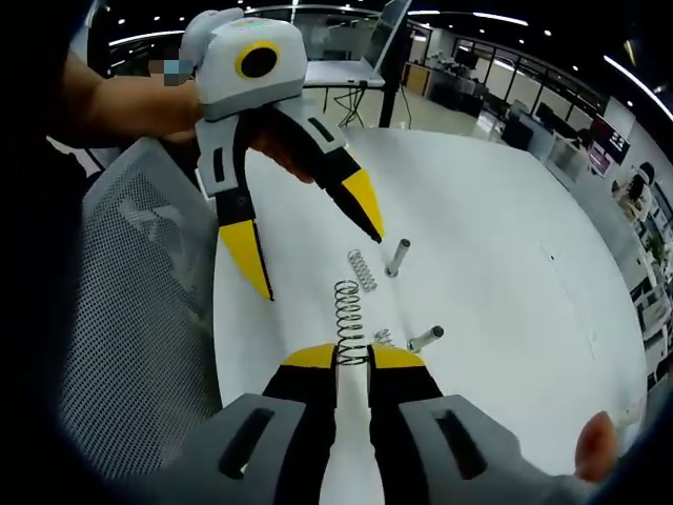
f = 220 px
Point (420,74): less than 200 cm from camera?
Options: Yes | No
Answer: No
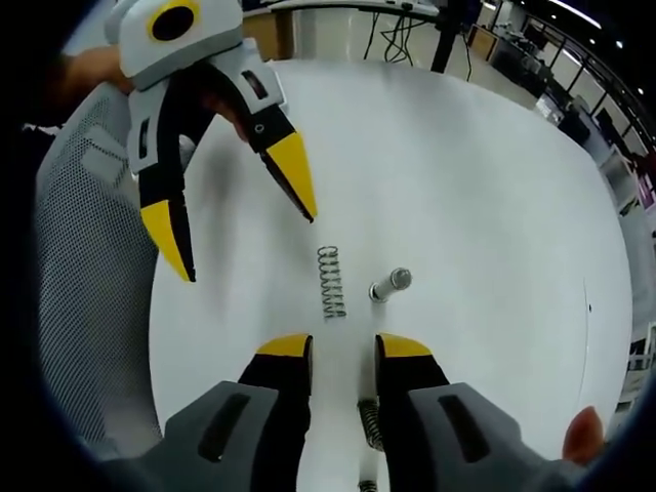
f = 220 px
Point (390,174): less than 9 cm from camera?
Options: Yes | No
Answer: No
